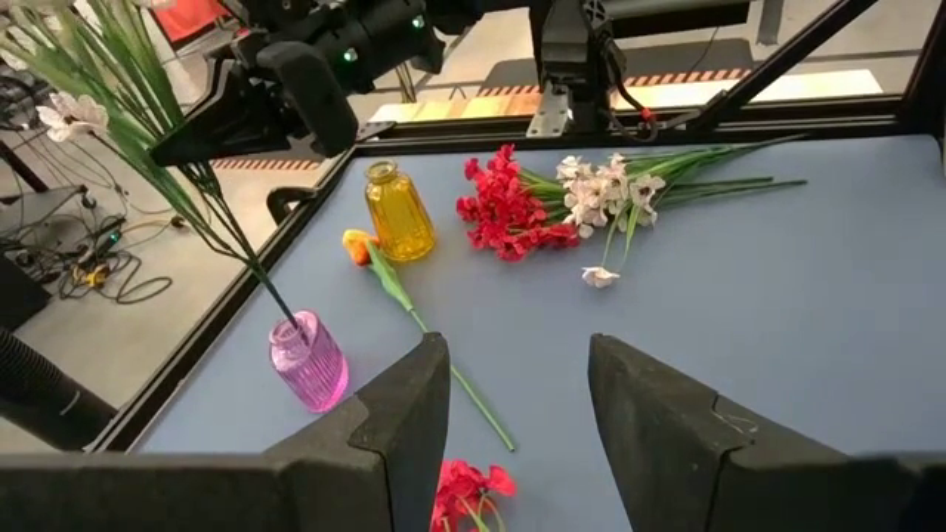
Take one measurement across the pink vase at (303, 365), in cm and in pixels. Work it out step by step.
True size ≈ 5.5 cm
Edges: (285, 380), (336, 342)
Size in pixels = sqrt((336 - 285)^2 + (380 - 342)^2) = 64 px
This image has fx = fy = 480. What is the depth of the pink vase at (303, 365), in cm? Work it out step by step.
Depth = focal length * true size / size in pixels = 480 * 5.5 / 64 = 41.2 cm
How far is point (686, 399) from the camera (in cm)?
7.3
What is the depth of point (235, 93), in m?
0.284
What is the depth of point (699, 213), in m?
0.508
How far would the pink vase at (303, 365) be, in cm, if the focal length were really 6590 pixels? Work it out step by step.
Depth = focal length * true size / size in pixels = 6590 * 5.5 / 64 = 566.3 cm
